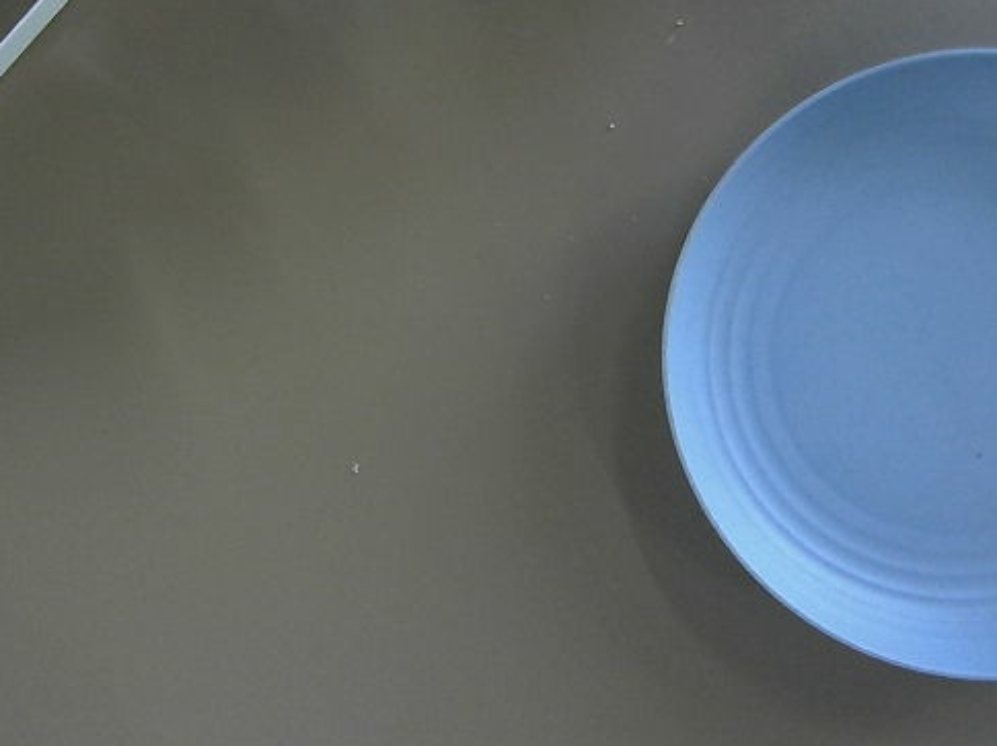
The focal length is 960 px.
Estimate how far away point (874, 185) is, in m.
0.37
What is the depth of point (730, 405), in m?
0.37
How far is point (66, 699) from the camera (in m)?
0.40
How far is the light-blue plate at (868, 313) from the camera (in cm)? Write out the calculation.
True span ~ 21.1 cm
Edges: (865, 70), (865, 650)
Apparent span = 650 - 70 = 580 px
Depth = focal length * true span / apparent span = 960 * 21.1 / 580 = 34.9 cm
